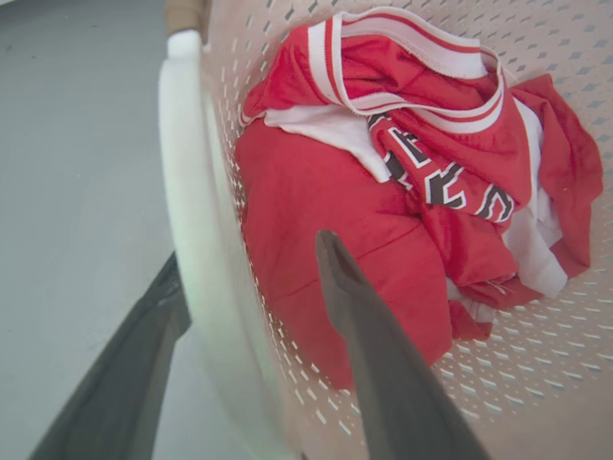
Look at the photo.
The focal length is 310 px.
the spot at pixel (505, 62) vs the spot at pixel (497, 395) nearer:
the spot at pixel (497, 395)
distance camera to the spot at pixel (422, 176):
0.197 metres
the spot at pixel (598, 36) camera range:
0.216 metres
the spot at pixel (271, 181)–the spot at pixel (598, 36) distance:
0.242 metres
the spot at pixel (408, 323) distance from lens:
0.194 metres
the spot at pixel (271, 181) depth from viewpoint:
0.198 metres
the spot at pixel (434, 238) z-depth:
0.215 metres
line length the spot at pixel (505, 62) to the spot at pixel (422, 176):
0.141 metres
